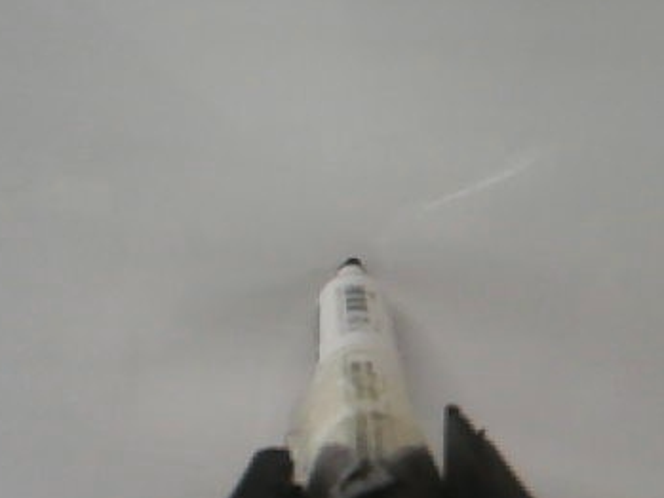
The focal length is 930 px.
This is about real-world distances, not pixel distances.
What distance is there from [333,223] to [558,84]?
0.201 ft

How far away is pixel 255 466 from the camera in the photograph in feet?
0.35

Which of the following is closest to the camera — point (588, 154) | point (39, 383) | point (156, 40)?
point (588, 154)

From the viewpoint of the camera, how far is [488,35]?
22.1 centimetres

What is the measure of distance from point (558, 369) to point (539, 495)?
0.110 ft

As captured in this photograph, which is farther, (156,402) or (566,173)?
(156,402)

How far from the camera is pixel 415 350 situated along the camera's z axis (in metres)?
0.22

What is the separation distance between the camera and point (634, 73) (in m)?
0.21

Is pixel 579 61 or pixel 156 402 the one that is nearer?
pixel 579 61

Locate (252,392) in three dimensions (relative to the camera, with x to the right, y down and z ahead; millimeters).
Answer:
(-21, 37, 242)

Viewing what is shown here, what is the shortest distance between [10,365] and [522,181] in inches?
5.87

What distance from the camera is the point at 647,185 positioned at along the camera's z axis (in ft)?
0.68

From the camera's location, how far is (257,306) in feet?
0.77

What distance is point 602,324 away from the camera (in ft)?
0.68

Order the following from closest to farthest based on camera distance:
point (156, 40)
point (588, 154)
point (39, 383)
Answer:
point (588, 154) → point (156, 40) → point (39, 383)

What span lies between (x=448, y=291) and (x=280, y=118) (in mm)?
59

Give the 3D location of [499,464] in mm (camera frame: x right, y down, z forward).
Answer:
(19, 24, 104)

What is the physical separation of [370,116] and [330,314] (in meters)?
0.06

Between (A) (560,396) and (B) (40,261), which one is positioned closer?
(A) (560,396)

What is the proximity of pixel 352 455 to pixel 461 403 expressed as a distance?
0.12 metres

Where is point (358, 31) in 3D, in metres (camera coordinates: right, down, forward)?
(0.007, -0.053, 0.228)

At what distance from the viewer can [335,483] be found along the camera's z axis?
0.10 m

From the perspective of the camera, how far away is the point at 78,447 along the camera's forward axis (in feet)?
0.86
